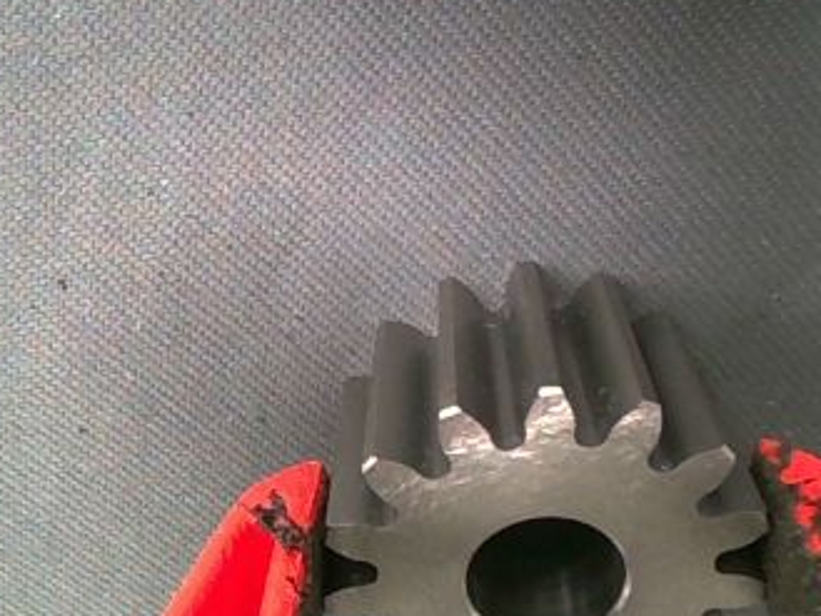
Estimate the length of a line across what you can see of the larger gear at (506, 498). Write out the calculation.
Physical span ~ 3.7 cm
Edges: (333, 494), (760, 505)
Span in the image = sqrt((760 - 333)**2 + (505 - 494)**2) = 427 px
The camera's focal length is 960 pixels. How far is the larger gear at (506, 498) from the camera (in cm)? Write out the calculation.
Depth = focal length * physical span / span in the image = 960 * 3.7 / 427 = 8.3 cm
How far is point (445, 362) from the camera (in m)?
0.09
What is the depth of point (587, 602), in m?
0.09
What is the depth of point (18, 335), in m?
0.11
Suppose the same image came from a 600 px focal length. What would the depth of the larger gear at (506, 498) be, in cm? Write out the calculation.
Depth = focal length * physical span / span in the image = 600 * 3.7 / 427 = 5.2 cm
